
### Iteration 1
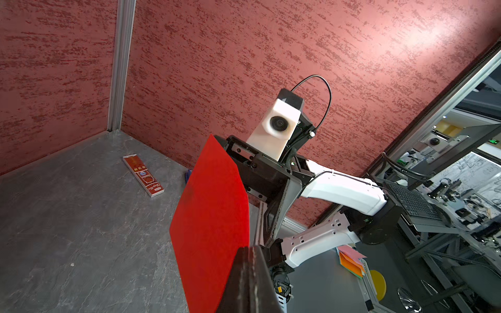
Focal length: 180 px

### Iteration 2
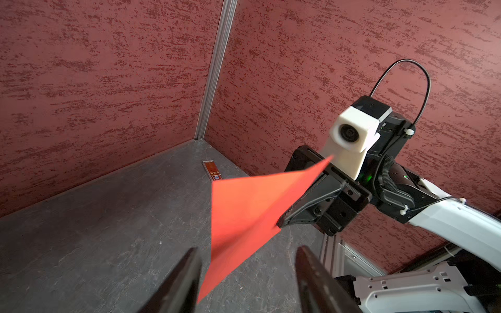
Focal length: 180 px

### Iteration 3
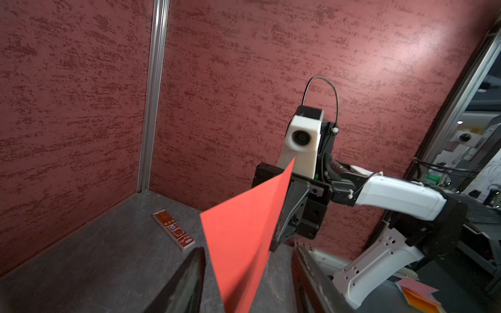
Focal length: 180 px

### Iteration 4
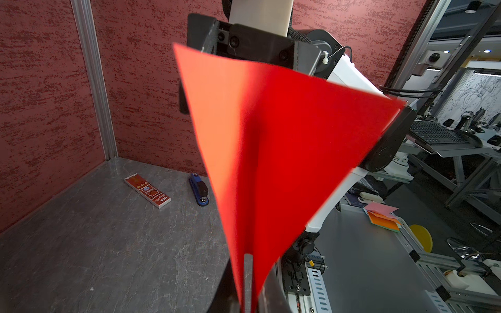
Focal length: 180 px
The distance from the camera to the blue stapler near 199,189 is 64.7 centimeters.
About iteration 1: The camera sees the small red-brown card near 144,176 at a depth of 64.0 centimeters.
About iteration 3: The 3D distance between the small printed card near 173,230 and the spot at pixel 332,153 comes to 64.7 centimeters.
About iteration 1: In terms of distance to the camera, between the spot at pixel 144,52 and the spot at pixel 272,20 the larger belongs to the spot at pixel 144,52.
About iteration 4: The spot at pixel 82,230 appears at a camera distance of 48.5 centimeters.
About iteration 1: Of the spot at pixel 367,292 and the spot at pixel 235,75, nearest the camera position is the spot at pixel 235,75.
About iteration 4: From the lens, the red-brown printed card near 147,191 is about 63.6 centimeters away.
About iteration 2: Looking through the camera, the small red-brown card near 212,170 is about 75.4 centimeters away.
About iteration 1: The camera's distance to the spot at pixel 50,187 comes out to 48.2 centimeters.
